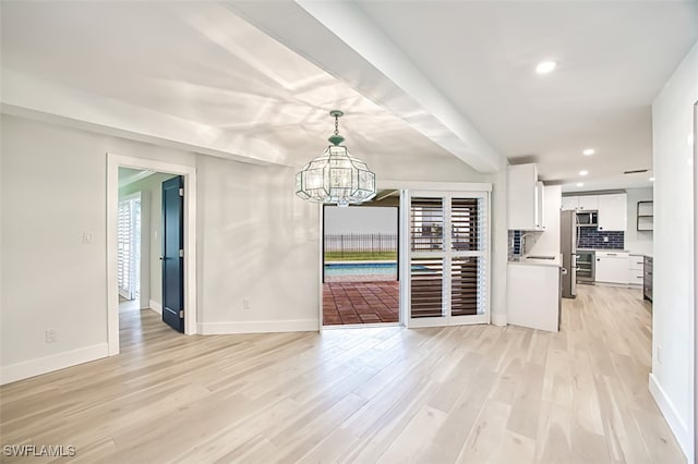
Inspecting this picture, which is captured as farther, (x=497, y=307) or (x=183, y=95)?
(x=497, y=307)

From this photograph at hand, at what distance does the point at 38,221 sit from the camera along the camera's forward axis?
2.92 meters

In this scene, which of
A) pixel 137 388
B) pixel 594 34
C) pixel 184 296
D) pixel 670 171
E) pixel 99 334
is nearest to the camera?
pixel 594 34

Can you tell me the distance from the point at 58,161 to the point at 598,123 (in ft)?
16.5

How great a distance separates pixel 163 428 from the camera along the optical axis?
2.15m

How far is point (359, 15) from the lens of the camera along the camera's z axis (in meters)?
1.56

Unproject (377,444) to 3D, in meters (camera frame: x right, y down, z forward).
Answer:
(0.18, 1.31, 2.00)

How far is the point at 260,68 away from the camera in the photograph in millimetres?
2080

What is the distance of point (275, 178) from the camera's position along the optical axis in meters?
4.25

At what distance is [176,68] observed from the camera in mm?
2104

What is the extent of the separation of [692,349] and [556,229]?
14.5 feet

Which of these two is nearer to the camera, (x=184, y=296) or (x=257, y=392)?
(x=257, y=392)

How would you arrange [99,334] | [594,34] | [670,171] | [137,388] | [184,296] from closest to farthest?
[594,34]
[670,171]
[137,388]
[99,334]
[184,296]

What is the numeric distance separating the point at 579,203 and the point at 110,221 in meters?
9.17

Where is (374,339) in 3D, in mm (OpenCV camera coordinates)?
(310, 1300, 3953)

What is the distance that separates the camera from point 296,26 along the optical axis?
1.37m

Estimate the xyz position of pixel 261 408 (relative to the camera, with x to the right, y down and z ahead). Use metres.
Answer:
(-0.64, 1.30, 2.39)

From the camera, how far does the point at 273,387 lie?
2.71 metres

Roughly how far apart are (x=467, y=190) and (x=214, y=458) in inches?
161

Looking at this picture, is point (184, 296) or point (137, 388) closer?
point (137, 388)

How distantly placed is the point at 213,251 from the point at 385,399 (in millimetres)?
2735

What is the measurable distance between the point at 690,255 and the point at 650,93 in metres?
1.28

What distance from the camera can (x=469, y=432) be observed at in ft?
6.95
